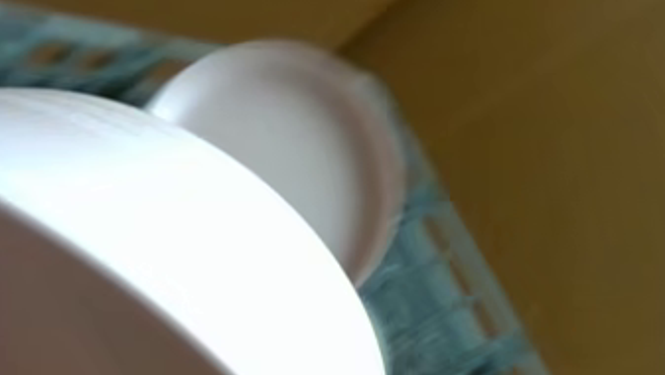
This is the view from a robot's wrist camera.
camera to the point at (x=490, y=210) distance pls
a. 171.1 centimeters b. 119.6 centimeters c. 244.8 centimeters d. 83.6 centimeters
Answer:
d
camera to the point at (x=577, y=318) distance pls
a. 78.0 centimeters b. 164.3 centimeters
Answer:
a
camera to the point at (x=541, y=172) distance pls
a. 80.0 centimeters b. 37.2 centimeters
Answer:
a
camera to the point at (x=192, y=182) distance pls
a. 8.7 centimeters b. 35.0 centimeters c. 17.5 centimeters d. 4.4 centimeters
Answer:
a
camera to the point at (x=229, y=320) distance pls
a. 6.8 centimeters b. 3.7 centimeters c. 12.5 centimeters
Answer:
a
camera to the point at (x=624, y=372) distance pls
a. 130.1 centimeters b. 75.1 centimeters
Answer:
b
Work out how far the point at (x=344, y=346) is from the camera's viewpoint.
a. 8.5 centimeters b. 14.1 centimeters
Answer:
a
